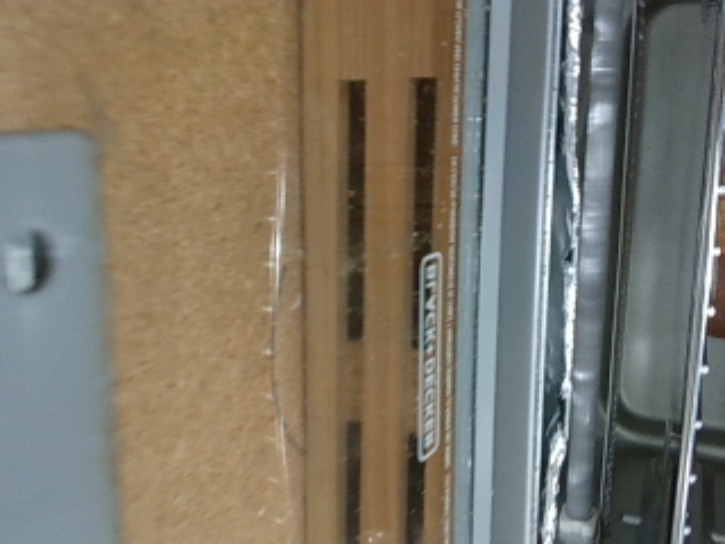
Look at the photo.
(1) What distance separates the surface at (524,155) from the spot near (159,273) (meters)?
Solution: 0.113
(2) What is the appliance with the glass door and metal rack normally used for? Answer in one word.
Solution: Cooking
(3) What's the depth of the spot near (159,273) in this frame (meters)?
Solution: 0.181
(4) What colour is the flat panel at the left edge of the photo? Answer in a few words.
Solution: Grey
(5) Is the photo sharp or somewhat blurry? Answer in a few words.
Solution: Somewhat blurry
